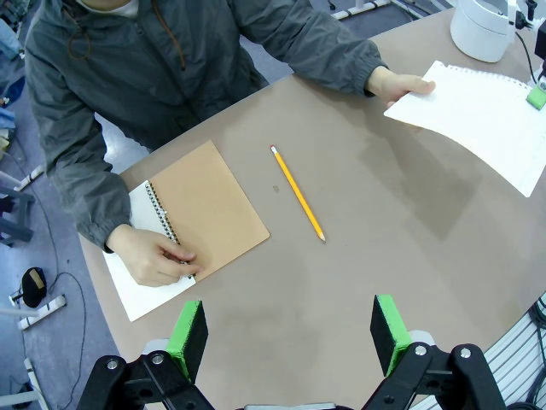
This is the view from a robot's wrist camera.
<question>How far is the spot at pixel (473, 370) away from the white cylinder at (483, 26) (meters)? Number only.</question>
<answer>0.632</answer>
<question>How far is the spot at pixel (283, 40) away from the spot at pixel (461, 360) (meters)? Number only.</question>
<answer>0.531</answer>
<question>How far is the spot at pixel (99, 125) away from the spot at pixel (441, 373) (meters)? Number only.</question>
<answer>0.626</answer>
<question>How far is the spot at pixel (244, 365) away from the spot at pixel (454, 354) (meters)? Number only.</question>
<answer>0.396</answer>
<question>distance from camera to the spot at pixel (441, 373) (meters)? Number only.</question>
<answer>0.083</answer>
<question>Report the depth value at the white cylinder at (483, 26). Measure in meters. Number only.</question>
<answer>0.420</answer>
